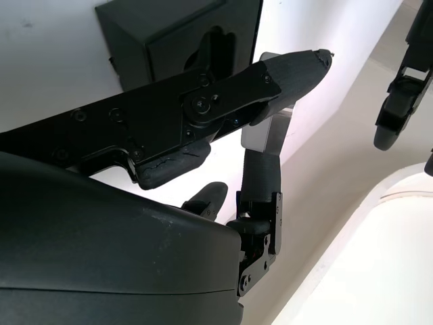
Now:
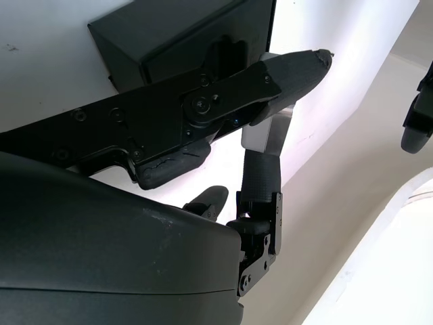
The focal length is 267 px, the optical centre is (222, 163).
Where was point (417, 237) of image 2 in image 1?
[387, 234]
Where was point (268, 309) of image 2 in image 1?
[246, 302]
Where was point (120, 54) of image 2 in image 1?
[125, 35]
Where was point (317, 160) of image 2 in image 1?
[298, 159]
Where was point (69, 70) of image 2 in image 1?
[74, 48]
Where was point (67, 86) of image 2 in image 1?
[71, 63]
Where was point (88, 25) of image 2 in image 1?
[96, 8]
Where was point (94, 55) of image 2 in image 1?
[97, 36]
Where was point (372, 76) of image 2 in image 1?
[351, 80]
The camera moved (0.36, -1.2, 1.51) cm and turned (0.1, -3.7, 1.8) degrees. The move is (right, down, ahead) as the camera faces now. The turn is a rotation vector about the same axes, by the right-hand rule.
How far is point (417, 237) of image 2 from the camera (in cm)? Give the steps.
Same point in image 1: (387, 234)
Lens distortion: small
Corrected for the turn = (387, 234) rotated by (-0.1, 3.7, -1.8) degrees = (414, 232)
Parallax in y = 232 - 237 = -5 px, too small to triangulate
Estimated depth ≈ 87.1 cm
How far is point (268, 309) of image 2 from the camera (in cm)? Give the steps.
Same point in image 1: (246, 302)
Lens distortion: small
Corrected for the turn = (246, 302) rotated by (-0.1, 3.7, -1.8) degrees = (268, 303)
Parallax in y = 303 - 309 = -6 px, too small to triangulate
Estimated depth ≈ 83.4 cm
